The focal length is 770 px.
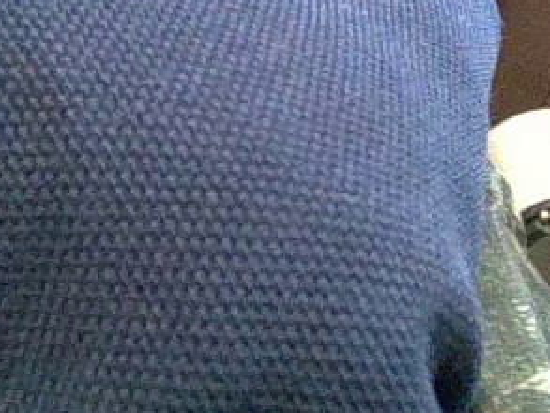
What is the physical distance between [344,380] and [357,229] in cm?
1.1

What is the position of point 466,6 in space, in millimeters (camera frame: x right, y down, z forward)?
(19, -20, 73)

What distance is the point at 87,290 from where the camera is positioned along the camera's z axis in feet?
0.18

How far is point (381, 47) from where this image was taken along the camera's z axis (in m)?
0.06

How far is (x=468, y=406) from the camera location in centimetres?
6.1

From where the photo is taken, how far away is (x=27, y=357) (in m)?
0.06

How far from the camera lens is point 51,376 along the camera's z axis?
0.184ft

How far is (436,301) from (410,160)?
0.036 feet

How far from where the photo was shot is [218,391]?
0.05 metres

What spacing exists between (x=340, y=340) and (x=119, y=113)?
0.89 inches

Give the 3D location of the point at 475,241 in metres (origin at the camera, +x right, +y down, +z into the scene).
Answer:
(0.017, 0.003, 0.063)

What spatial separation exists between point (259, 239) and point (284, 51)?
0.051ft

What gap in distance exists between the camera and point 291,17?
6.2 cm

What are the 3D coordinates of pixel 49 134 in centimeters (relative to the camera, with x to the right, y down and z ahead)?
(-1.6, -0.5, 5.5)

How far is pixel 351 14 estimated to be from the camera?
0.213ft

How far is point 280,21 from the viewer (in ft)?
0.20
